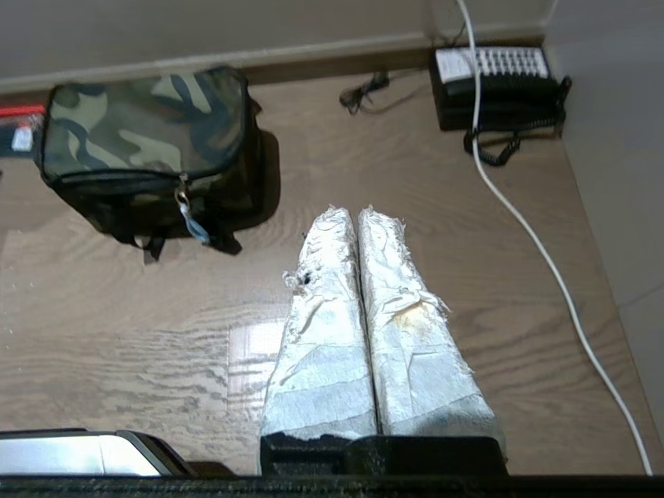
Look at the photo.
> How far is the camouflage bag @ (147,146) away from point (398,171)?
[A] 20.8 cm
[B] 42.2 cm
B
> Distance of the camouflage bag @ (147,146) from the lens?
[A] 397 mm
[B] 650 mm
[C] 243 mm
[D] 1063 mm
B
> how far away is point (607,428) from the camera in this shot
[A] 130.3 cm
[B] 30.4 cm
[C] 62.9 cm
C
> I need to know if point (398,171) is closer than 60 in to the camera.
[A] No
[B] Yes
B
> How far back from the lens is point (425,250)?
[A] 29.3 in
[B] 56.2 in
A
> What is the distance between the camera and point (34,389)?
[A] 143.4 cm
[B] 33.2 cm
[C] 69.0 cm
C
